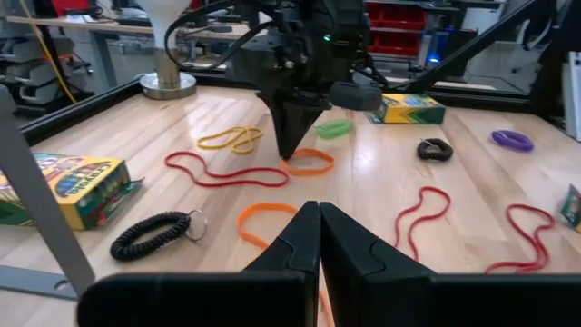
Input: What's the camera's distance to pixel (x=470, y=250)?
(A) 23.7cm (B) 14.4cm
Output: A
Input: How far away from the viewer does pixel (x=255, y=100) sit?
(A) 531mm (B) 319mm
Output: A
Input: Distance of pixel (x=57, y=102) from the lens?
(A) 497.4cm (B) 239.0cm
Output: B
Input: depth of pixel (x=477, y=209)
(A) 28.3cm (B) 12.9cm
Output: A
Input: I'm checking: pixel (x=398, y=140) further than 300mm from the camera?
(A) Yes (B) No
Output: A
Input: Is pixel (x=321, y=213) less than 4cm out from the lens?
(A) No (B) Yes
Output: A
